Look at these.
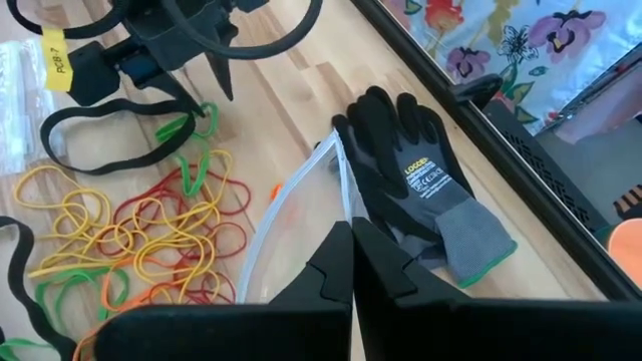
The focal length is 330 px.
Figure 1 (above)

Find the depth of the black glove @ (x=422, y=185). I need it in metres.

About 0.341 metres

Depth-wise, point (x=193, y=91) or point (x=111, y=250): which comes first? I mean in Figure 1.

Point (x=111, y=250)

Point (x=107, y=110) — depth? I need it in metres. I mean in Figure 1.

About 0.339 metres

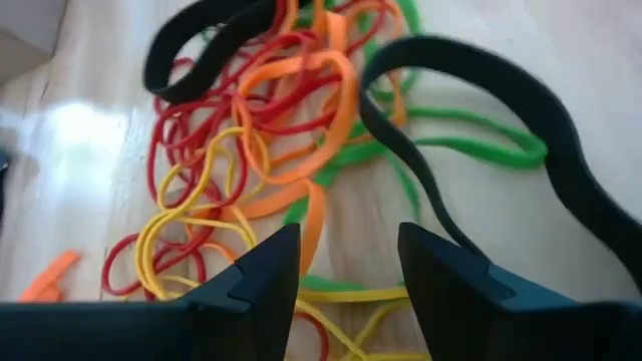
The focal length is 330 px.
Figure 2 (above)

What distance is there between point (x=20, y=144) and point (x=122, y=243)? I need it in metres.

About 0.159 metres

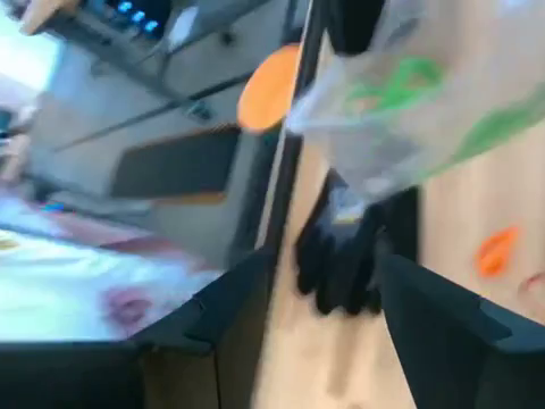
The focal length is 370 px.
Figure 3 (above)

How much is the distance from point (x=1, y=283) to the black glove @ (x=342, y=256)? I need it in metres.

About 0.881 metres

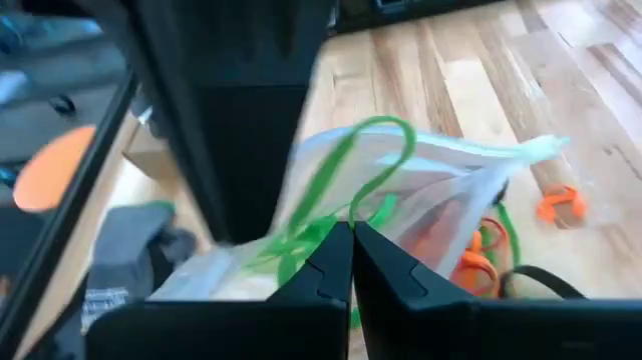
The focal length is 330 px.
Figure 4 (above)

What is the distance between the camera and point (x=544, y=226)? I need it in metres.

About 0.260 metres

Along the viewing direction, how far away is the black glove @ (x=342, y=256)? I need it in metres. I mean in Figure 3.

About 0.379 metres

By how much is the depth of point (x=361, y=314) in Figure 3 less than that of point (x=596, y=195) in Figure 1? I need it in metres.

1.068 metres

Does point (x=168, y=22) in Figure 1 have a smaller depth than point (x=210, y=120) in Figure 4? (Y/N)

N

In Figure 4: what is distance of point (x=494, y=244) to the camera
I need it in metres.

About 0.254 metres

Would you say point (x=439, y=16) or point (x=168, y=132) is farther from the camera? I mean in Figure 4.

Point (x=439, y=16)

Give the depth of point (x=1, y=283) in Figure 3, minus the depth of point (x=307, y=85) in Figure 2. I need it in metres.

0.755 metres

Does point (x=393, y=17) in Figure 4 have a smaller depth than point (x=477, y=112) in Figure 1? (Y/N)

N

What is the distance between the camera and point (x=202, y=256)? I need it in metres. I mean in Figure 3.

About 1.925 metres

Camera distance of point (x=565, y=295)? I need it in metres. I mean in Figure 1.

About 0.322 metres

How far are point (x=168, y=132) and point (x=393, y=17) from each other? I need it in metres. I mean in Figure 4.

About 0.461 metres

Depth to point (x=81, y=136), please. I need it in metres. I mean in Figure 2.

About 0.214 metres

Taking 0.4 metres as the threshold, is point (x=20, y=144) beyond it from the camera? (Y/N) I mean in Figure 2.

N

